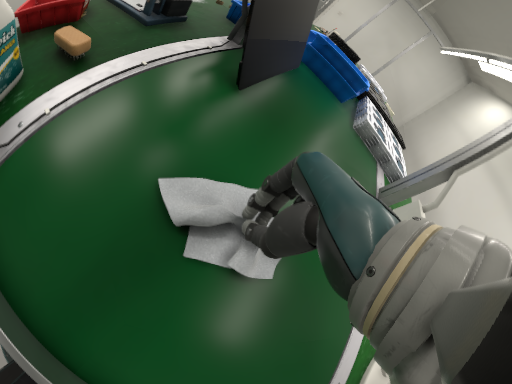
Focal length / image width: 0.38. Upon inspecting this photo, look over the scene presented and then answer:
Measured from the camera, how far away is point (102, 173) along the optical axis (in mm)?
152

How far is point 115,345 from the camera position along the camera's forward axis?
10.1cm

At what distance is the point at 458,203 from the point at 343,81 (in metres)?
1.95

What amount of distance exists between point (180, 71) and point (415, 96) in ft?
14.37

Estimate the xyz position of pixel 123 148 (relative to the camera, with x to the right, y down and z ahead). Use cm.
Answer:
(-14.3, -4.7, 17.3)

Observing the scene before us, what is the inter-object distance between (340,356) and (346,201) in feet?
1.05

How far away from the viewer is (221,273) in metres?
0.19

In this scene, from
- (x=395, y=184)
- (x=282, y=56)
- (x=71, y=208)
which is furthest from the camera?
(x=395, y=184)

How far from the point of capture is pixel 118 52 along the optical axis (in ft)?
0.65

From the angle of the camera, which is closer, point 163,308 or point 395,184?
point 163,308

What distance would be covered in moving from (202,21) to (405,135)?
12.860 feet

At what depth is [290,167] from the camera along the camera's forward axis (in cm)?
14.7

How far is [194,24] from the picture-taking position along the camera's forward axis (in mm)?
331

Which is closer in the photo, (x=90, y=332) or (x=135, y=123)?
(x=90, y=332)

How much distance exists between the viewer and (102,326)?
0.337ft

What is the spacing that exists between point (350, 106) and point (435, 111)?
363.4cm

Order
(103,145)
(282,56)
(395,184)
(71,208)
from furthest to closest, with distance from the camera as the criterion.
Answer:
(395,184), (282,56), (103,145), (71,208)

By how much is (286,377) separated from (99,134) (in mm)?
369

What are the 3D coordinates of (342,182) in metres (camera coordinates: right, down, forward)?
(0.046, -0.005, 0.096)

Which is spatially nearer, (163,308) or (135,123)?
(163,308)

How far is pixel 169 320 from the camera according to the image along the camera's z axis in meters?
0.14

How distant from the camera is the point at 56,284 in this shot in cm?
9.1

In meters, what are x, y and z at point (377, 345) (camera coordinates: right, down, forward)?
(0.043, 0.055, 0.044)
